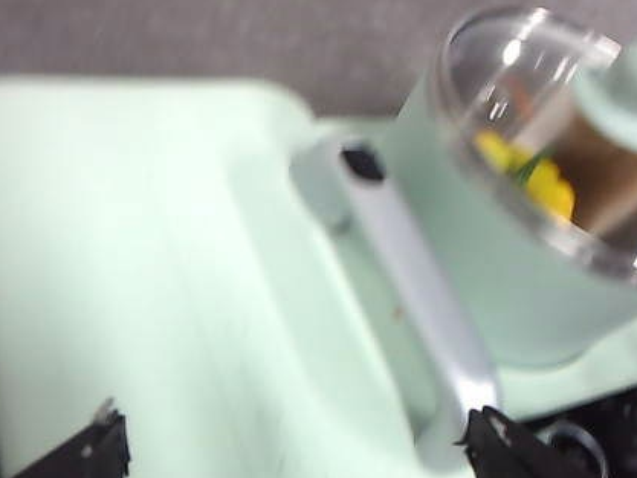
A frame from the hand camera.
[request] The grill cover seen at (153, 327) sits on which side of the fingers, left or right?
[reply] Left
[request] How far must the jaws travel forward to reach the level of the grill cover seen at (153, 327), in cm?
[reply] 11.7 centimeters
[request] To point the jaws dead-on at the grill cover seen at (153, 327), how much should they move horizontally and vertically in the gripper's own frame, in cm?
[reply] Left 5.3 centimeters, down 3.6 centimeters
